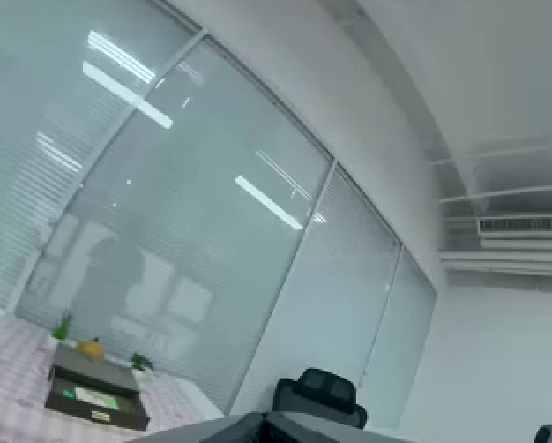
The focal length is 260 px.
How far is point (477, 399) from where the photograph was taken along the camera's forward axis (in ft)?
6.120

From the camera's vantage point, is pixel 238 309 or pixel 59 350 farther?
pixel 238 309

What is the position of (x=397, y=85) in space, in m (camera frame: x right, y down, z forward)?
(1.162, -1.349, 2.444)

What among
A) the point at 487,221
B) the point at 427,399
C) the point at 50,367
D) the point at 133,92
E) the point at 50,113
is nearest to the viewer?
the point at 50,367

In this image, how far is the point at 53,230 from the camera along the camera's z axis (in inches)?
31.97

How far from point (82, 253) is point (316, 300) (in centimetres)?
128.8

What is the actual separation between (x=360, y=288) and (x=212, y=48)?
1.803 m

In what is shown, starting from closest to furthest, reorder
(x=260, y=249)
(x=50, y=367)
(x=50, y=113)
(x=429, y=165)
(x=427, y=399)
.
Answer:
(x=50, y=367) → (x=50, y=113) → (x=260, y=249) → (x=427, y=399) → (x=429, y=165)

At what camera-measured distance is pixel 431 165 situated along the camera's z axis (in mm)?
2833

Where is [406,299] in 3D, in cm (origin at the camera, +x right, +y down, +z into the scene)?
(126.4, 70.1, 234.0)

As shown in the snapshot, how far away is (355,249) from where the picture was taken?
1891 mm

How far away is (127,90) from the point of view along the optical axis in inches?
41.87

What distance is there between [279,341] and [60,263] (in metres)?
1.137

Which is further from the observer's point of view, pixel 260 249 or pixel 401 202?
pixel 401 202

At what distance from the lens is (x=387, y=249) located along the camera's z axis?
2171 millimetres

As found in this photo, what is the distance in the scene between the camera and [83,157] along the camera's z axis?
3.012ft

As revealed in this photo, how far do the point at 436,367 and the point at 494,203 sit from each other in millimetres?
1976

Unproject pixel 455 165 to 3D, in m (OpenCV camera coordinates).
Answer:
(1.893, -0.667, 2.605)

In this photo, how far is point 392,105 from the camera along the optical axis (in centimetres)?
250.1

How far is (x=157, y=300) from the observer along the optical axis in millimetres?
1019

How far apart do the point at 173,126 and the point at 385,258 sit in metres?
1.833

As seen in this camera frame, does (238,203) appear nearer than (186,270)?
No

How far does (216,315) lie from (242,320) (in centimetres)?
15.5
